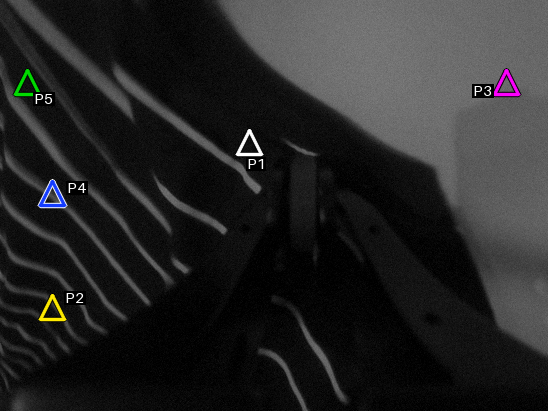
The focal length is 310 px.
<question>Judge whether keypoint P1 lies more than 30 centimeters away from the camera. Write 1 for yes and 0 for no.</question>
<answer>0</answer>
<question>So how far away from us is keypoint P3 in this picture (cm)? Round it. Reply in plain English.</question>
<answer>I'd estimate 8 centimeters.</answer>
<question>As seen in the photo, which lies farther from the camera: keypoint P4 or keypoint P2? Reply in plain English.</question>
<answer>Keypoint P2, I'd say.</answer>
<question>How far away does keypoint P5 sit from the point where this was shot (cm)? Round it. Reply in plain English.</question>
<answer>It's about 17 centimeters away.</answer>
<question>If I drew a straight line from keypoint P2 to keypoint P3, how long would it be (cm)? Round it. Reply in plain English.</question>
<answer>Looks like 29 centimeters.</answer>
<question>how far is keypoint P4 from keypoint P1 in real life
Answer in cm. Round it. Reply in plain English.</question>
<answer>Straight line: 14 centimeters.</answer>
